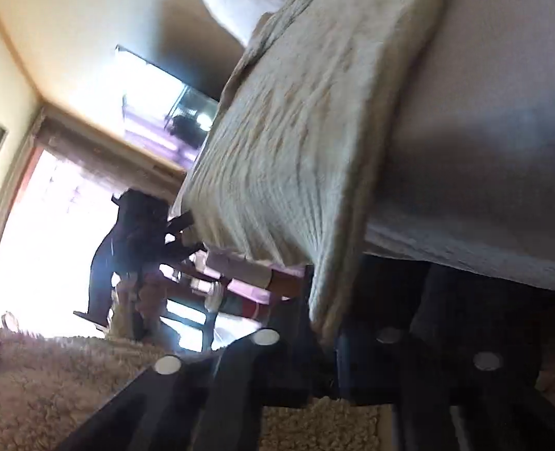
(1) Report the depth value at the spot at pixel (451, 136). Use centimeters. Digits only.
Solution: 6
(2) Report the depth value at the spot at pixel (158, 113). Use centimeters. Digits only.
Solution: 141
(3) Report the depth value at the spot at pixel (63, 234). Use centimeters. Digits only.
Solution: 360
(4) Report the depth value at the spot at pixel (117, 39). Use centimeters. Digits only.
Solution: 117
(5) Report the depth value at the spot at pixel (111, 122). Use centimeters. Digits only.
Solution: 257
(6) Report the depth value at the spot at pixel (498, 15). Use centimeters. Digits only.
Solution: 5
